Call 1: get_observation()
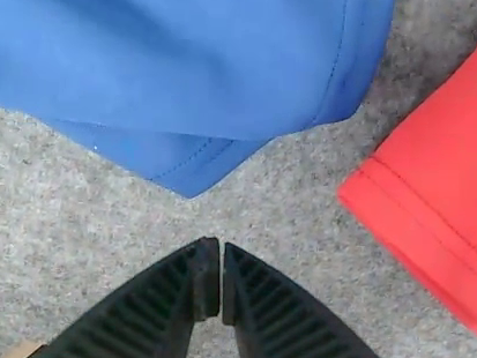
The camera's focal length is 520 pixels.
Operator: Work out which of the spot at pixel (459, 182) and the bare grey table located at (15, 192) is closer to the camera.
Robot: spot at pixel (459, 182)
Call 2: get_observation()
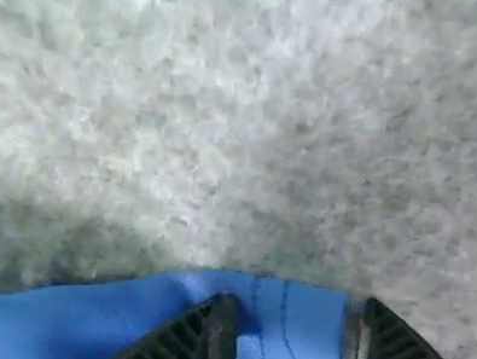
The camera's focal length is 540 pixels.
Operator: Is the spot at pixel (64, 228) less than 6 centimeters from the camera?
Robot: Nope
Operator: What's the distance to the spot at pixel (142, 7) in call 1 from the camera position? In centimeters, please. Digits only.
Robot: 17.3
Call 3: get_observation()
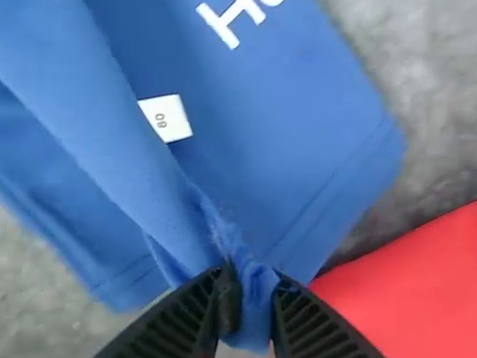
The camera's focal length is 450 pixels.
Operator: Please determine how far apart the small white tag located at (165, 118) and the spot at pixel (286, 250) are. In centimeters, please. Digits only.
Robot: 7.5
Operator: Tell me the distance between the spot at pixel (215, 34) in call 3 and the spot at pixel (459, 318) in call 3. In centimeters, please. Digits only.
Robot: 15.5
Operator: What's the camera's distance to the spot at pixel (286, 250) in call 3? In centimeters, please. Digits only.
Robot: 19.7
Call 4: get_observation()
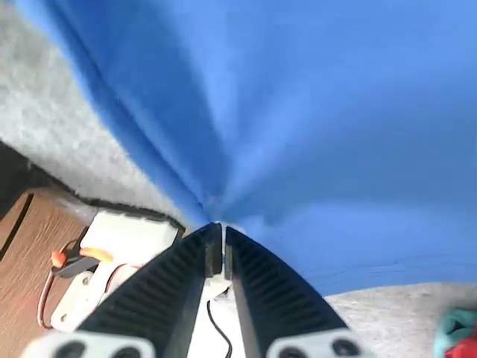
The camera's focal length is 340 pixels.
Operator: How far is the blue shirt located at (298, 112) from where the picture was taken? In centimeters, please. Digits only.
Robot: 10.5
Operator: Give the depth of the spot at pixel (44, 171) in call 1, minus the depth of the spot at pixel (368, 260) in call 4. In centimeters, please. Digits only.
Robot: 4.9
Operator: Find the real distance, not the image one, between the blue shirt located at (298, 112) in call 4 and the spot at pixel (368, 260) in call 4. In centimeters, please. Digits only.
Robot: 9.8
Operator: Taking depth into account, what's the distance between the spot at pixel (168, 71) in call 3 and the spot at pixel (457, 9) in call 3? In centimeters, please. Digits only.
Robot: 12.6
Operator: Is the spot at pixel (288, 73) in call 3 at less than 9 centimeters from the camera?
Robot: Nope
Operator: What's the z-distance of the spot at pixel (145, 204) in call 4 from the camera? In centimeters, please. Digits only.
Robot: 19.9
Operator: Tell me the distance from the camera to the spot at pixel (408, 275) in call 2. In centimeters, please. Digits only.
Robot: 11.1
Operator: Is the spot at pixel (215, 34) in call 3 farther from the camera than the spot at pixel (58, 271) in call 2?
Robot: Yep
